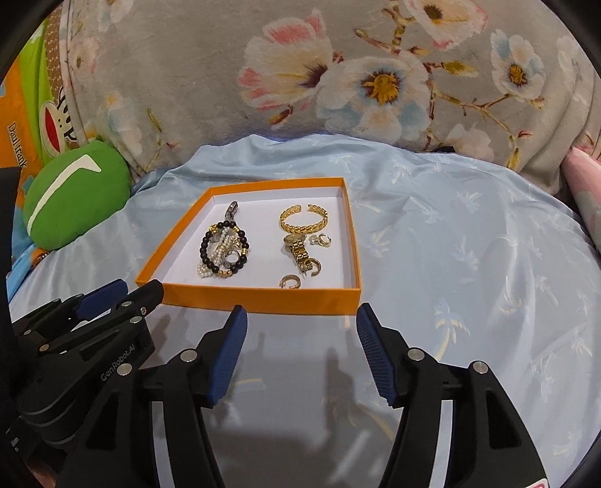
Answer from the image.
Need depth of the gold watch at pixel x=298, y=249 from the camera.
The camera is 231 mm from the gold watch at pixel x=298, y=249.
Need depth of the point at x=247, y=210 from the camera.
The camera is 325 mm from the point at x=247, y=210.
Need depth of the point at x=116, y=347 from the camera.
The camera is 66 mm from the point at x=116, y=347.
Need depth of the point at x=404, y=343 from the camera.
The camera is 82 mm from the point at x=404, y=343.
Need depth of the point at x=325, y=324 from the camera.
The camera is 174 mm from the point at x=325, y=324.
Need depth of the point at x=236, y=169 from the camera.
The camera is 390 mm from the point at x=236, y=169.
